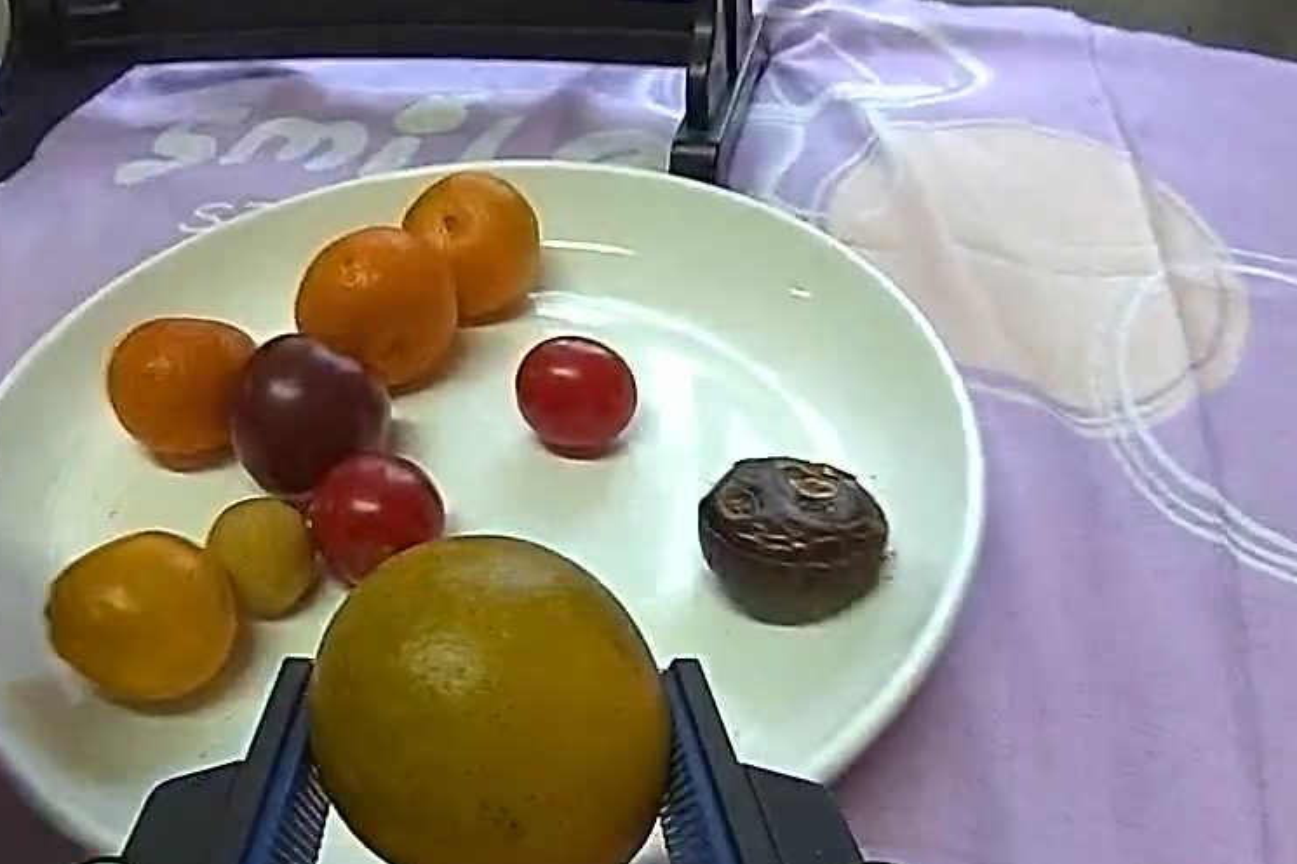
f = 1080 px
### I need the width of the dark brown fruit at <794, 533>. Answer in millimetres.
40 mm

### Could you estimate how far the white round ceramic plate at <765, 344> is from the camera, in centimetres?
29.4 cm

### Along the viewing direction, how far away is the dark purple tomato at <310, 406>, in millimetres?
254 mm

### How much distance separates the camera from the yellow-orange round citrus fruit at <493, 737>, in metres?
0.099 m

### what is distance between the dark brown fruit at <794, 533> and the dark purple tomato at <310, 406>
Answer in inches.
4.6 in

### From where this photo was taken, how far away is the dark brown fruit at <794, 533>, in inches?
8.5 in

